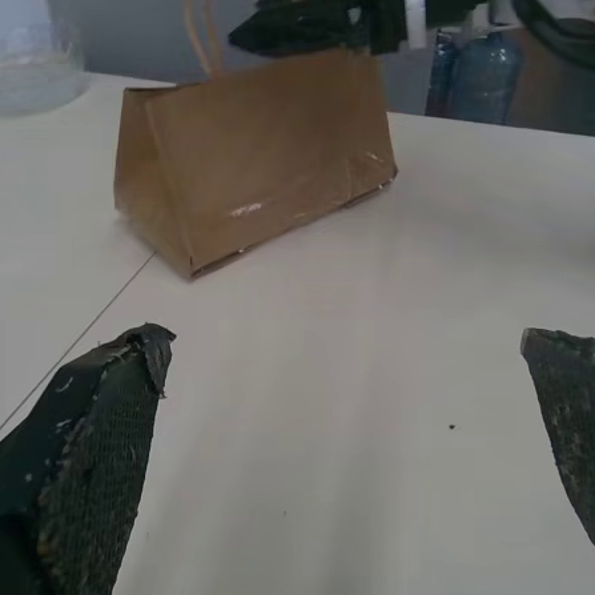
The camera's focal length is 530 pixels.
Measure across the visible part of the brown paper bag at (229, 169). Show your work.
True size ≈ 22.0 cm
Edges: (116, 191), (389, 139)
Apparent size = sqrt((389 - 116)^2 + (191 - 139)^2) = 278 px
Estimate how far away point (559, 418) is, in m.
0.088
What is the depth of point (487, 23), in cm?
28.7
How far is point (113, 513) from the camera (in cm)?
7.4
